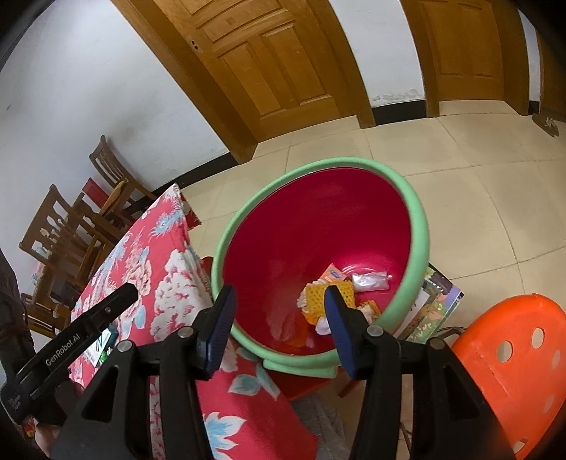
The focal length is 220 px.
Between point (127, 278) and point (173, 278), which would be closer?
point (173, 278)

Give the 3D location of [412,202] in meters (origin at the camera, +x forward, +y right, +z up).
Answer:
(0.159, 0.111, 0.027)

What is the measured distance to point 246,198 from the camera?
125.8 centimetres

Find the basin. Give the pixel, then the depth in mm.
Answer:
(417, 226), 148 mm

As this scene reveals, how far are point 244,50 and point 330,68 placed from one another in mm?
543

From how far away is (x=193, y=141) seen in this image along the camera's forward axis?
54.84 inches

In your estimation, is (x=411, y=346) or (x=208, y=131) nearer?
(x=411, y=346)

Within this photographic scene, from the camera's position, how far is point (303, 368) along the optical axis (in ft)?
0.54

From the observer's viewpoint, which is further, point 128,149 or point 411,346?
point 128,149

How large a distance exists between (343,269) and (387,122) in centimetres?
110.5

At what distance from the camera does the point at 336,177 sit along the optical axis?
0.27m

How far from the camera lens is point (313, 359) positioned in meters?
0.16

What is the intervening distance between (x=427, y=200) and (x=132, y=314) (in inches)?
38.07

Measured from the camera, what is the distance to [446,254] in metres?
0.58

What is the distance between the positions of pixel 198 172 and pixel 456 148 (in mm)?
1783

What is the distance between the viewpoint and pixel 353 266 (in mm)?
409

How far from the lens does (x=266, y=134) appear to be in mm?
1504

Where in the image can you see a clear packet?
[369, 281]

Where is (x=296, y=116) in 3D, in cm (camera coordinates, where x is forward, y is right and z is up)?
(135.3, 10.4, 81.6)
